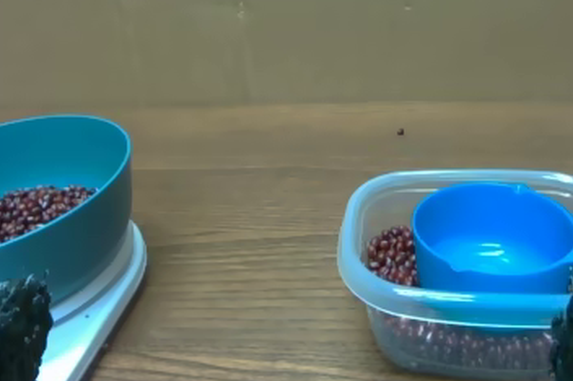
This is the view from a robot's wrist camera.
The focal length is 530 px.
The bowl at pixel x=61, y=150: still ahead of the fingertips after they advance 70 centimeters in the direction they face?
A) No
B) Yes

A

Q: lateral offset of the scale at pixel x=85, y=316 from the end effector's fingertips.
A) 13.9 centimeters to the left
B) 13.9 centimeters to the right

A

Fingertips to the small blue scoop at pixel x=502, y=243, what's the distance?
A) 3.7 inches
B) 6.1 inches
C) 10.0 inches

C

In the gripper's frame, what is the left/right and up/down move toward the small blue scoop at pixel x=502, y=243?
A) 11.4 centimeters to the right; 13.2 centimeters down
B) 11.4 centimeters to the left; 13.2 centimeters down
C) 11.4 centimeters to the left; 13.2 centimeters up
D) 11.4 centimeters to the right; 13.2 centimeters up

A

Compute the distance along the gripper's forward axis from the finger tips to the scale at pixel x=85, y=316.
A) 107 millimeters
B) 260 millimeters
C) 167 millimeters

C

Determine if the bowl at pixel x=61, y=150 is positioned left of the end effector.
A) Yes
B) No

A

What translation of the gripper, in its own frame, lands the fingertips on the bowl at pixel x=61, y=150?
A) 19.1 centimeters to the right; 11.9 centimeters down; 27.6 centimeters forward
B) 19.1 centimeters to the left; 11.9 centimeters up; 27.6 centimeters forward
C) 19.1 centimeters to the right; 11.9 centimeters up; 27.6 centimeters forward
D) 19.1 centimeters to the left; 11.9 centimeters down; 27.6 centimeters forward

D

